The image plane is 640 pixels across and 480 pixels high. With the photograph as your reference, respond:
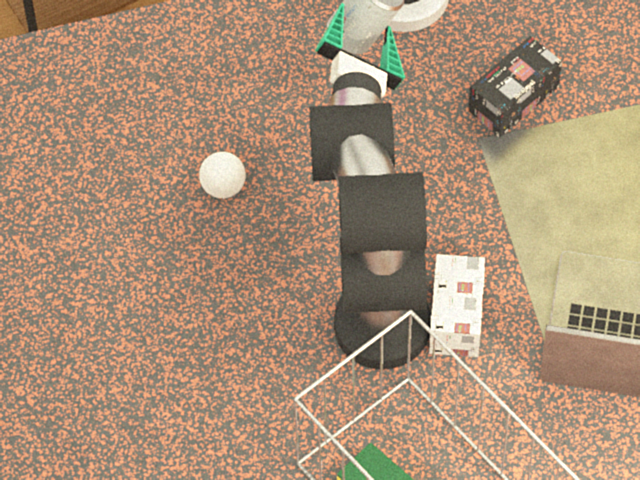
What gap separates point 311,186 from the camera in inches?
157.03

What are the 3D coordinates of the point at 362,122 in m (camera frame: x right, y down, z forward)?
(0.059, -0.164, 3.718)

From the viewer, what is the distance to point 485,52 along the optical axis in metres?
4.107

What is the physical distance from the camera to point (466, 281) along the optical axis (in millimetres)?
3821

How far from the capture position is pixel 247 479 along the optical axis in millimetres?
3746

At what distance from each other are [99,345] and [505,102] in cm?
70.3

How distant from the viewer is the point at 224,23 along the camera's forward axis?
4.140 m

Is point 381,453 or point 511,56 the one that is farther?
point 511,56

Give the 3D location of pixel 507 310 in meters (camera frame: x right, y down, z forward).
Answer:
(0.272, 0.102, 3.878)

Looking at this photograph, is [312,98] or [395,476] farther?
[312,98]

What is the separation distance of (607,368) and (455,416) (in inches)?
8.79

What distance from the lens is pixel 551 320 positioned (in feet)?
12.640

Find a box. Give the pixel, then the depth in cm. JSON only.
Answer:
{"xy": [457, 304], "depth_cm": 380.2}

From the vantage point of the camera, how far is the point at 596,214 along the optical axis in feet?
12.978

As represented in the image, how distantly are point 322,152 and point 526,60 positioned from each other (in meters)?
0.453

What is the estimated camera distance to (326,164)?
3720mm

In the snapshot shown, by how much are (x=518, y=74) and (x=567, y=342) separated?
51.9 centimetres
